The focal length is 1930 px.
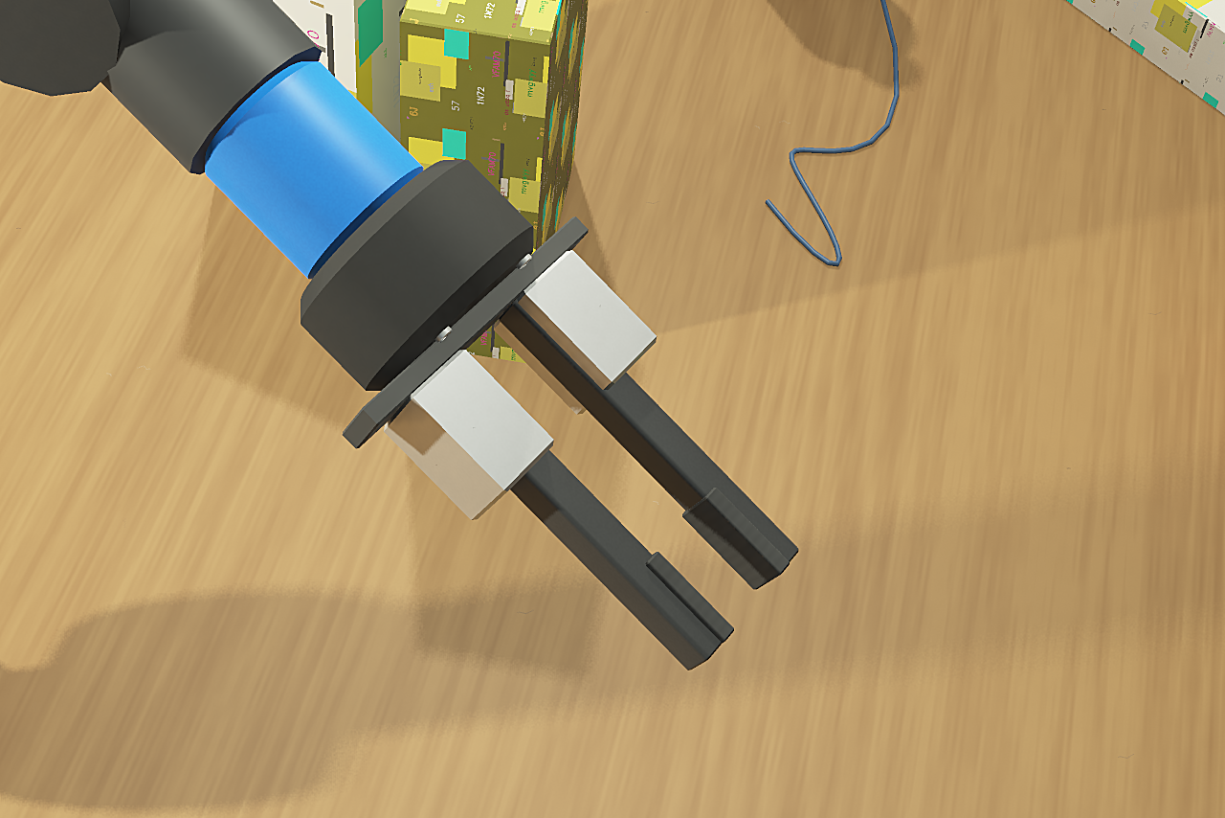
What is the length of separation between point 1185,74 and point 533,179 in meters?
0.478

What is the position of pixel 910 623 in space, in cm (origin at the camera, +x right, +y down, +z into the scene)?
(13.9, 10.0, 89.8)

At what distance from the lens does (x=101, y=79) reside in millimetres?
504

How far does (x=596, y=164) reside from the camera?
107.5cm

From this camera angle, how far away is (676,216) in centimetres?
105.4

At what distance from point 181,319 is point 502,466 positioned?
1.725ft

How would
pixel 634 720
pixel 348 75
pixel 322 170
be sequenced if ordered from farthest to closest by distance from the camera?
1. pixel 348 75
2. pixel 634 720
3. pixel 322 170

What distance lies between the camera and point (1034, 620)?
905 millimetres

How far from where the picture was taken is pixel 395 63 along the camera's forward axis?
3.180 feet

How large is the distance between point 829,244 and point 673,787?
13.60 inches

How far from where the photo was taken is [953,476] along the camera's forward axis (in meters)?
0.955

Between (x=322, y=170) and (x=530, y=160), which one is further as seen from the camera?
(x=530, y=160)

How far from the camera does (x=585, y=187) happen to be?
1063 millimetres

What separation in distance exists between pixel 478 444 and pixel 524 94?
377mm

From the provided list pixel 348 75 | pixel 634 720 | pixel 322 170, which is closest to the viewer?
pixel 322 170

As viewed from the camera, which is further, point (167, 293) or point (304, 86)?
point (167, 293)

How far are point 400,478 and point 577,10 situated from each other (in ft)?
0.793

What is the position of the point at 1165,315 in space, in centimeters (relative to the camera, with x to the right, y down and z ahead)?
(29.8, -5.0, 103.7)

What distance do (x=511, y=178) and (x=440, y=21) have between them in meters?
0.089

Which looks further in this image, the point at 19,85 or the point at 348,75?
the point at 348,75

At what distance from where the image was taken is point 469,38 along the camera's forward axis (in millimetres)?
821

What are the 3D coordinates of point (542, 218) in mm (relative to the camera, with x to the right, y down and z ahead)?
(-34, -91, 923)

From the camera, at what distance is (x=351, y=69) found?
929 mm
